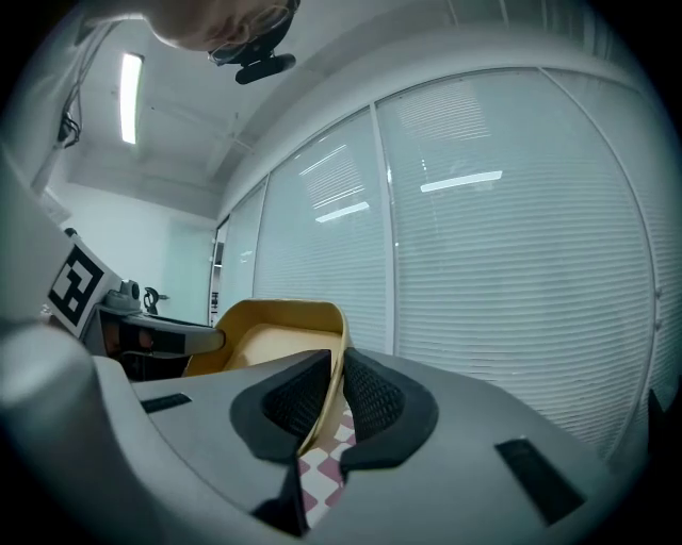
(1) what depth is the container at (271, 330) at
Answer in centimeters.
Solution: Somewhere near 15.8 centimetres.
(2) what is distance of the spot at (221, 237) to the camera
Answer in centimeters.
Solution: The spot at (221, 237) sits about 256.6 centimetres away.
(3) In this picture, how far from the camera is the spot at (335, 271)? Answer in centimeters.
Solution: Roughly 71.2 centimetres.
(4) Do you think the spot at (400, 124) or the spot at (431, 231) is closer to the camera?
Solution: The spot at (431, 231).
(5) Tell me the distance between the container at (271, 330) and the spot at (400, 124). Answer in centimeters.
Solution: The distance is about 97.8 centimetres.
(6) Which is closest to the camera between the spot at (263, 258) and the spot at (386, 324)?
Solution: That would be the spot at (386, 324).
